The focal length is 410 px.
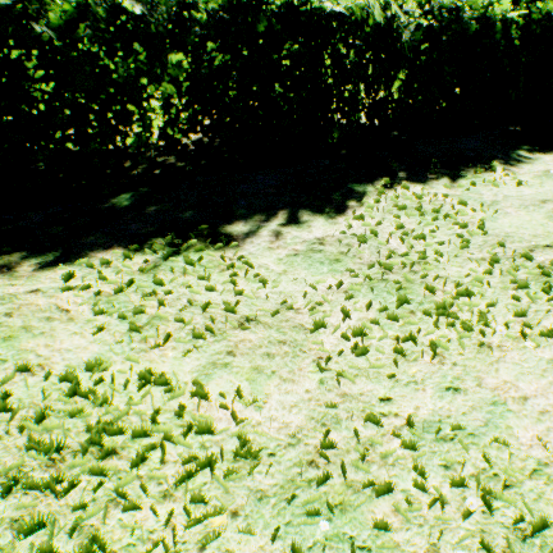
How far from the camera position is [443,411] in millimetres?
2531

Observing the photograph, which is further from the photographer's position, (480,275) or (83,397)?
(480,275)

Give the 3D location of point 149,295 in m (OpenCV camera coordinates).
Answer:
(-0.97, 0.13, 3.37)

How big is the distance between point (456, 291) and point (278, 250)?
5.57 ft

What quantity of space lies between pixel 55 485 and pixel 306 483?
1180 mm

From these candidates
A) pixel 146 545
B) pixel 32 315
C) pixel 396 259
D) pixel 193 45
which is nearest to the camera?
pixel 146 545

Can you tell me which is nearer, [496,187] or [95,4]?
[95,4]

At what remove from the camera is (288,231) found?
426cm

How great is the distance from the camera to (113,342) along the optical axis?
3071 millimetres

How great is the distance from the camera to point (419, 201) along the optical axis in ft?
14.4

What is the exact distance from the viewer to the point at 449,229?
161 inches

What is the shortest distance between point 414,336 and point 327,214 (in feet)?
6.35

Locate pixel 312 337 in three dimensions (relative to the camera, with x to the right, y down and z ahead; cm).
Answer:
(29, 46, 316)

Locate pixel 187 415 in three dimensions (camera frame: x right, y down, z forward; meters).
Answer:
(-0.51, 0.82, 2.62)

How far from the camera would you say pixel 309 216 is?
4462 millimetres

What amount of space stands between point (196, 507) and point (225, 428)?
44 centimetres

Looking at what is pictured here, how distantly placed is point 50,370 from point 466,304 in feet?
9.70

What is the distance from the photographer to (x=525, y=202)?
182 inches

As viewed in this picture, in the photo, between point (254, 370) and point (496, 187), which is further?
point (496, 187)

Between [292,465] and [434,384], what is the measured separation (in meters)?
1.08

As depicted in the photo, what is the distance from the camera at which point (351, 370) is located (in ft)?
9.47

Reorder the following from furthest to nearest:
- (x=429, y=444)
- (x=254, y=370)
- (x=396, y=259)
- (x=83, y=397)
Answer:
(x=396, y=259) → (x=254, y=370) → (x=83, y=397) → (x=429, y=444)

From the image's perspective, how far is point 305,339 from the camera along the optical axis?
3.14 meters
